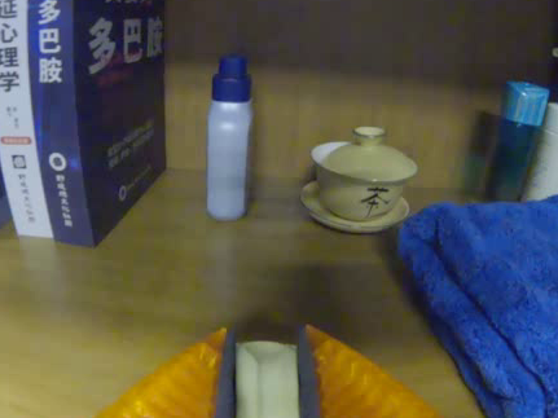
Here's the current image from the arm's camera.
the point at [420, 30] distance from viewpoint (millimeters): 346
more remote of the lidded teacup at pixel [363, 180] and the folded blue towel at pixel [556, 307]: lidded teacup
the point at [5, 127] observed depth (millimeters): 233
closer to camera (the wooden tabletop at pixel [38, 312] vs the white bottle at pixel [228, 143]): wooden tabletop
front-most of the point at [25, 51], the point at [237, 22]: point at [25, 51]
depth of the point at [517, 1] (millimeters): 321
